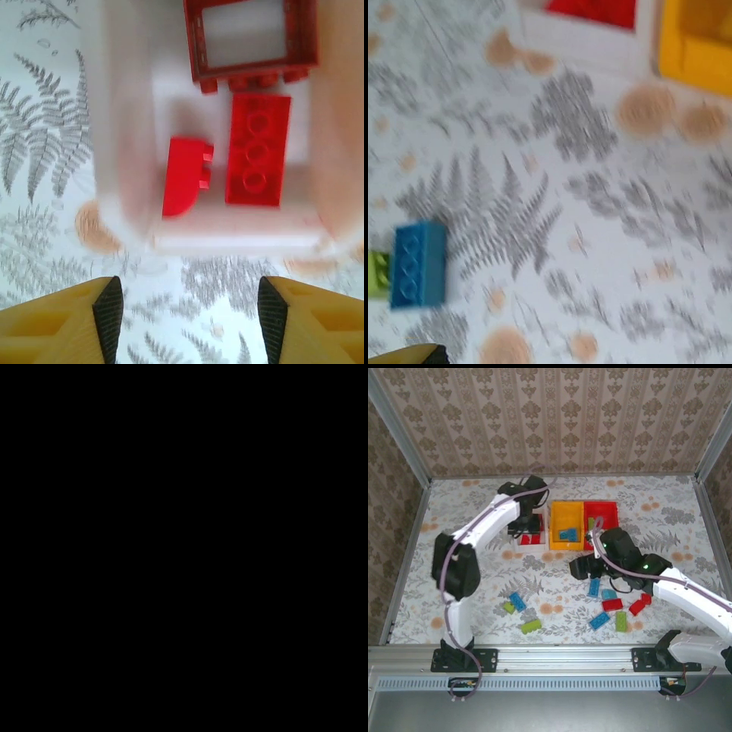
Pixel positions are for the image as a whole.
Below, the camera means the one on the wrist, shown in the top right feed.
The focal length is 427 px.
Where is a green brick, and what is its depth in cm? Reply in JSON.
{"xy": [373, 273], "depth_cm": 30.6}
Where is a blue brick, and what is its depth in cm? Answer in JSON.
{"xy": [417, 263], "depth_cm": 30.6}
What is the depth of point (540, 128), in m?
0.325
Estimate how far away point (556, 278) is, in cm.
28.6
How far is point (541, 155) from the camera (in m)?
0.317
